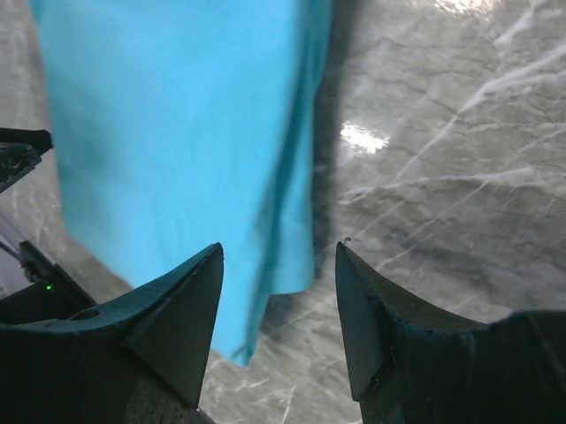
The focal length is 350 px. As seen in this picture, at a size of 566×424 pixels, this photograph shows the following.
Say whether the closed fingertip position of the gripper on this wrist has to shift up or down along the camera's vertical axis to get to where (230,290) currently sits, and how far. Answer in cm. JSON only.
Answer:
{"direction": "down", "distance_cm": 2.7}

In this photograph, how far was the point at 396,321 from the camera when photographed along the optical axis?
6.9cm

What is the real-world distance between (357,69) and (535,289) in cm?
11.3

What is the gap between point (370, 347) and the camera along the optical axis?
82mm

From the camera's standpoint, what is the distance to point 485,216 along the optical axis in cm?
13.6

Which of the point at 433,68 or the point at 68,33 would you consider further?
the point at 68,33

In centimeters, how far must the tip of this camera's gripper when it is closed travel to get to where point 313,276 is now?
4.8

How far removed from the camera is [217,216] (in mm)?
187

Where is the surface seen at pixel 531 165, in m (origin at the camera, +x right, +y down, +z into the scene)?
(0.085, -0.016, 0.121)

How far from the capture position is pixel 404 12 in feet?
0.42

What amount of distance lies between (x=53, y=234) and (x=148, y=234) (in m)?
0.28

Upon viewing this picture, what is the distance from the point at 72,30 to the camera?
8.15 inches

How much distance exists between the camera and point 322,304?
0.20m

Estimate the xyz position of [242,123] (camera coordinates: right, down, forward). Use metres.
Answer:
(-0.021, -0.039, 0.156)

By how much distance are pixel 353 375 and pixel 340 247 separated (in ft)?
0.17

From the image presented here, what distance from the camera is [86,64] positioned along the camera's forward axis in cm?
21.2

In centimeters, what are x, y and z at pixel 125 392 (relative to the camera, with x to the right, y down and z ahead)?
(-3.2, 3.5, 6.6)

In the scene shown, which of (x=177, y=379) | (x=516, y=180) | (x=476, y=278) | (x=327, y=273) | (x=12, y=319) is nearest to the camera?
(x=177, y=379)

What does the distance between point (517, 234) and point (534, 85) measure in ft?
0.18

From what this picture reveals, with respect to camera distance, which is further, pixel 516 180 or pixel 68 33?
pixel 68 33

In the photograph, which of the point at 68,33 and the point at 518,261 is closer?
the point at 518,261

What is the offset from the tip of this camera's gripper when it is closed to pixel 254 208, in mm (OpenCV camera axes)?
(-12, -20, 19)

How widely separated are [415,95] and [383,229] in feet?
0.20

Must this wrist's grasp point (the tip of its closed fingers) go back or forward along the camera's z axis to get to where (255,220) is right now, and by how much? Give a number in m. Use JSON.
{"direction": "forward", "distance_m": 0.022}

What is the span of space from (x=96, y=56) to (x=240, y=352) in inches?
7.79

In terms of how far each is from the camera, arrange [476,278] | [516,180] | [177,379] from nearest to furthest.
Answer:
1. [177,379]
2. [516,180]
3. [476,278]

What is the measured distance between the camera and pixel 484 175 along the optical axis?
131 mm
